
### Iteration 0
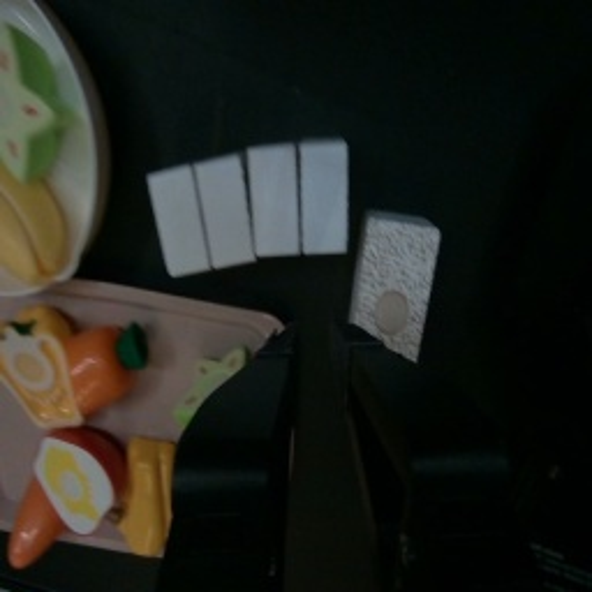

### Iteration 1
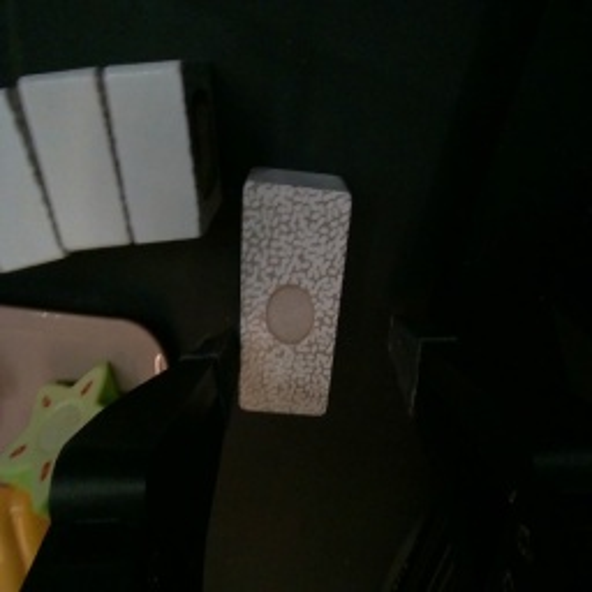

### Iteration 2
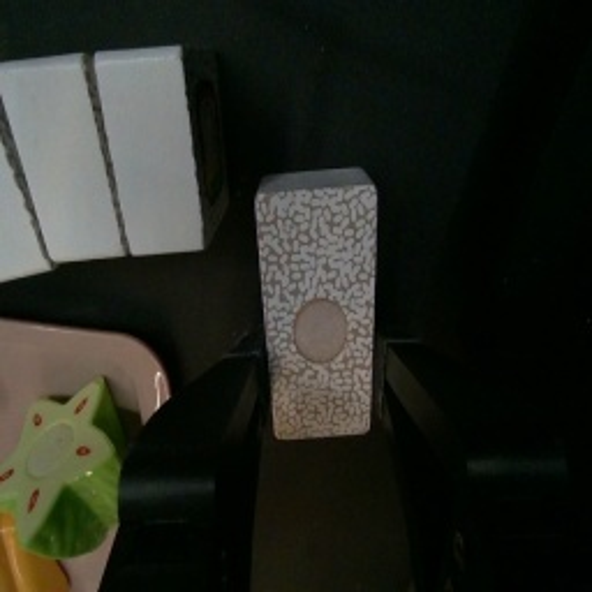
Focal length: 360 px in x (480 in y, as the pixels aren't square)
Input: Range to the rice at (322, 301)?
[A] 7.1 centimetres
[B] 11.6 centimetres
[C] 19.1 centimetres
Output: B
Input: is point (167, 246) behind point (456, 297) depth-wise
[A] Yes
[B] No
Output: B
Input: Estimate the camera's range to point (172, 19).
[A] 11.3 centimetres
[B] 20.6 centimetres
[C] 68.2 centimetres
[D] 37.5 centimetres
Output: A
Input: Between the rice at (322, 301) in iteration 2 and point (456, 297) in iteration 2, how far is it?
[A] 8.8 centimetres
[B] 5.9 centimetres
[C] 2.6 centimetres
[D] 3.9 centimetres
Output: B
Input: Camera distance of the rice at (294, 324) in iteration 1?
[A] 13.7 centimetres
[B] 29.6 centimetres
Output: A
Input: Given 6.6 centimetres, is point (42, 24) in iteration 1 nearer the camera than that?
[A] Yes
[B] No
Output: B
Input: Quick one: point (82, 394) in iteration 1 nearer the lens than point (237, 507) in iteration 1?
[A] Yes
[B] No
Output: A
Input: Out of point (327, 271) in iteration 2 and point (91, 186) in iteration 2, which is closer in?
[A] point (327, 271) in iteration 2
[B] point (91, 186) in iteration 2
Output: B
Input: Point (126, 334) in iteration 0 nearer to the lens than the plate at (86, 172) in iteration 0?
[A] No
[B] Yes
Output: A
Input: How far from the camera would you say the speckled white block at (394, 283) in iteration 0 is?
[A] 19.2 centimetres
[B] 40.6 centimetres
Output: A
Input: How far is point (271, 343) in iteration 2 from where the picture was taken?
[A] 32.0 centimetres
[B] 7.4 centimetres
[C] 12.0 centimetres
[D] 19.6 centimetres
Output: C
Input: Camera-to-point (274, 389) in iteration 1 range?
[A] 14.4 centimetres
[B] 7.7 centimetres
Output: A
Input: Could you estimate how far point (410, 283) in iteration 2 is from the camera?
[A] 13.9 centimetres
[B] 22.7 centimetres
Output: A
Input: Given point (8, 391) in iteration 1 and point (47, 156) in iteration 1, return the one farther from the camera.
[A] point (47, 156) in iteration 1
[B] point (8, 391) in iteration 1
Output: B
